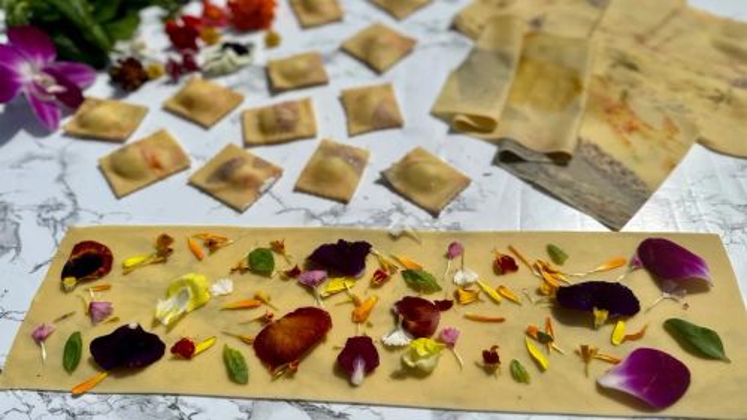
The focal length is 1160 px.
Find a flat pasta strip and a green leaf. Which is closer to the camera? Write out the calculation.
Flat pasta strip: at (546, 99), depth ~ 69.9 cm
Green leaf: at (696, 338), depth ~ 57.9 cm
Depths: 57.9 < 69.9
Closer: green leaf
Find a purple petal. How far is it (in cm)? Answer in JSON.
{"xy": [649, 377], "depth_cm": 56.6}
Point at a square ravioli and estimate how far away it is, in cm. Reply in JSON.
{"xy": [144, 163], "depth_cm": 67.4}
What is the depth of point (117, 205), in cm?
66.0
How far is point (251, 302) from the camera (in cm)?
60.6
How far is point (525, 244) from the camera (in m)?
0.625
